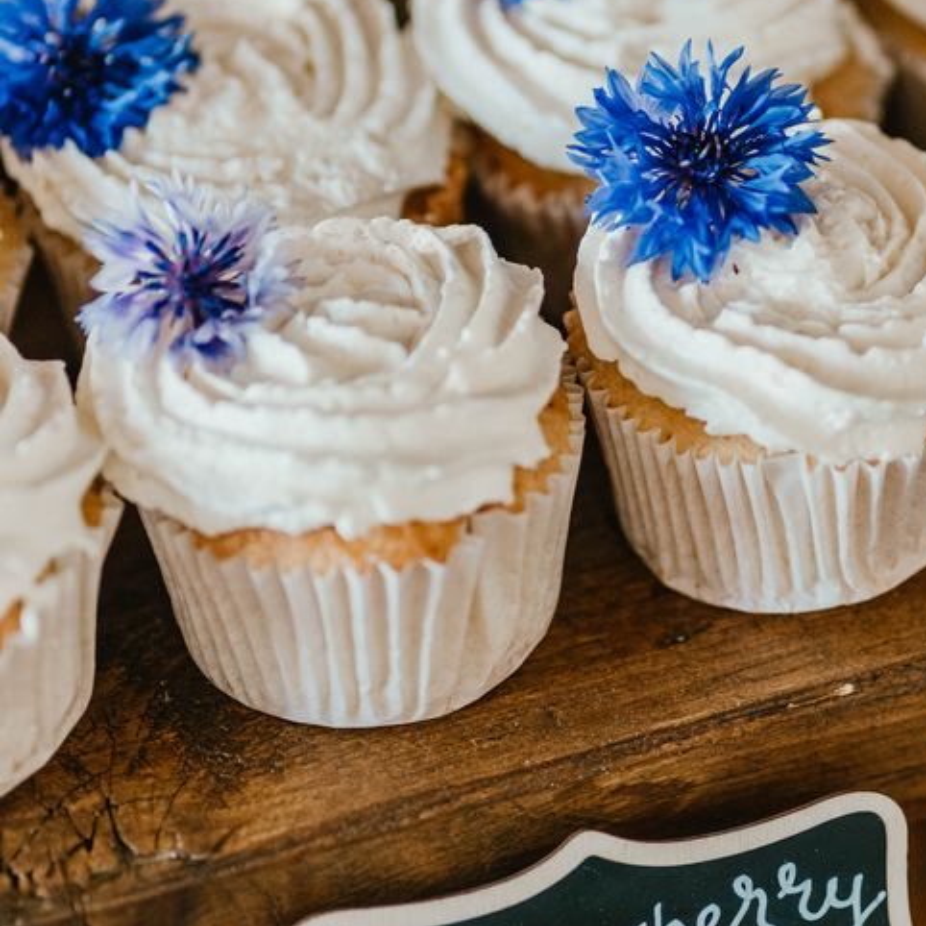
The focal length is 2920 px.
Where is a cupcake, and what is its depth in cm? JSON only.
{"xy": [784, 341], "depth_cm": 41.1}
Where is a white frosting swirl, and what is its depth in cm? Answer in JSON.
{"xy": [346, 390], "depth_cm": 39.6}
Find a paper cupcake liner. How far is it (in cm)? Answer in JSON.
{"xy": [798, 510], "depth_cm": 42.5}
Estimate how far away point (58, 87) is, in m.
0.45
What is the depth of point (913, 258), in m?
0.42
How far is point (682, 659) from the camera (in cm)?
43.7
